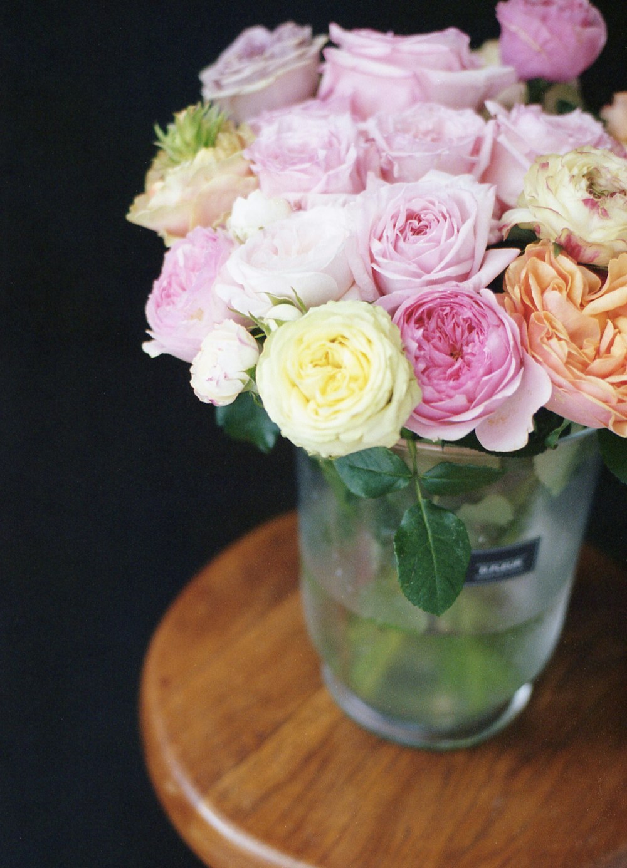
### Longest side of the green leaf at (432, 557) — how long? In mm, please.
56 mm.

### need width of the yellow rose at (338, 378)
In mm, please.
69 mm.

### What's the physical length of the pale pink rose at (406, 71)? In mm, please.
103 mm.

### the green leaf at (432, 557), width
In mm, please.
37 mm.

